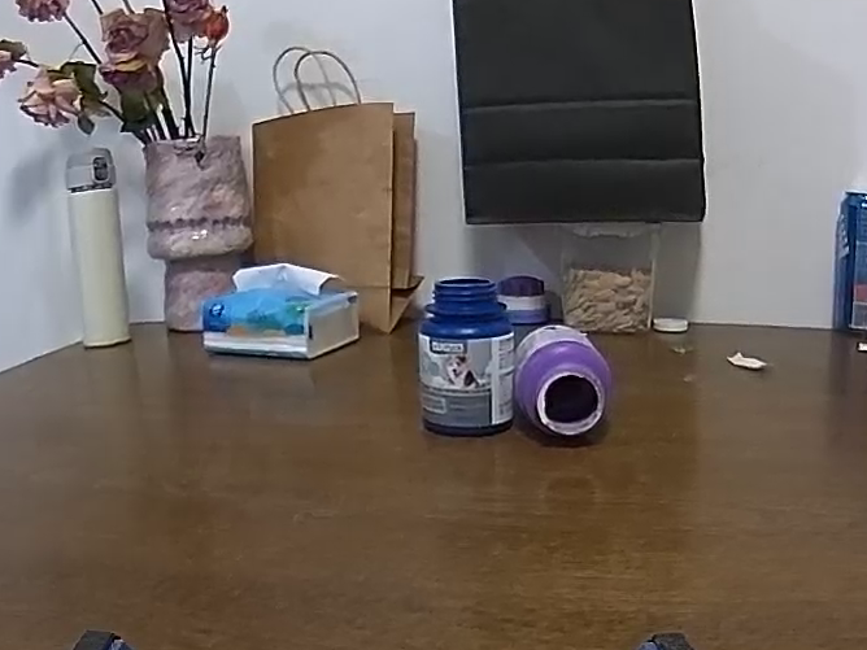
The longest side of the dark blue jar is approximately 10.3 cm.
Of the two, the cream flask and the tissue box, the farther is the cream flask.
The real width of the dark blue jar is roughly 6.4 cm.
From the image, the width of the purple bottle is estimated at 6.1 cm.
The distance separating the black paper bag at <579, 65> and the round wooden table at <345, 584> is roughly 61.3 cm.
